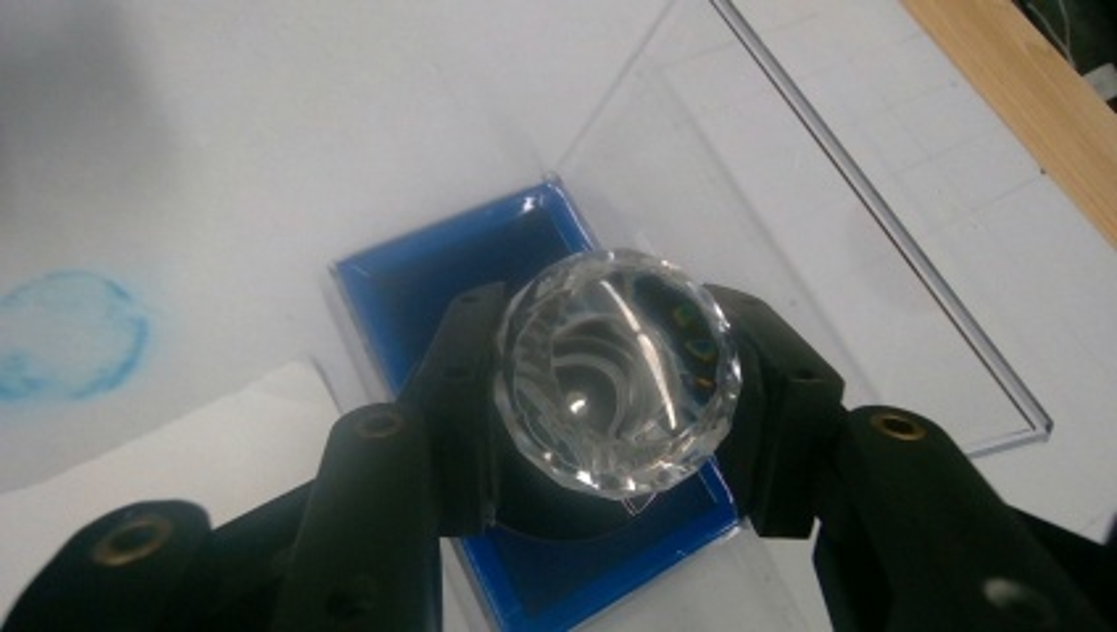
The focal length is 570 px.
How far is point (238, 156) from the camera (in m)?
0.214
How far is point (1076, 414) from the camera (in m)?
0.223
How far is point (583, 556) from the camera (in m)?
0.168
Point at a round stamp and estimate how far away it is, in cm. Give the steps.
Location: (615, 372)
Edge pixels: (616, 251), (616, 499)
Span in pixels = 499 - 251 = 248 px
Actual span ≈ 3.9 cm
Distance from the camera = focal length * actual span / span in pixels = 570 * 3.9 / 248 = 9.0 cm
